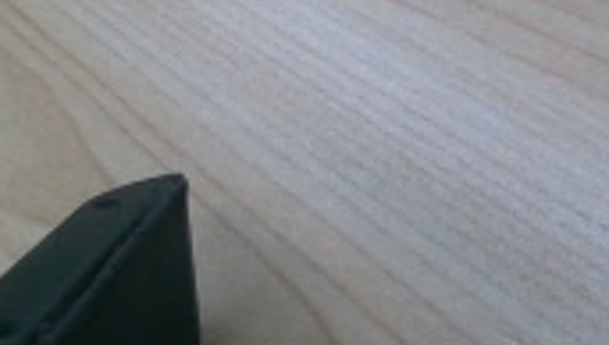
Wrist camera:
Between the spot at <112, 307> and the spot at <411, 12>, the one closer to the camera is the spot at <112, 307>.
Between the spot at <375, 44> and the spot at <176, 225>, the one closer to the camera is the spot at <176, 225>.
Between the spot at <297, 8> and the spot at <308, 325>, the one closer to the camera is the spot at <308, 325>.
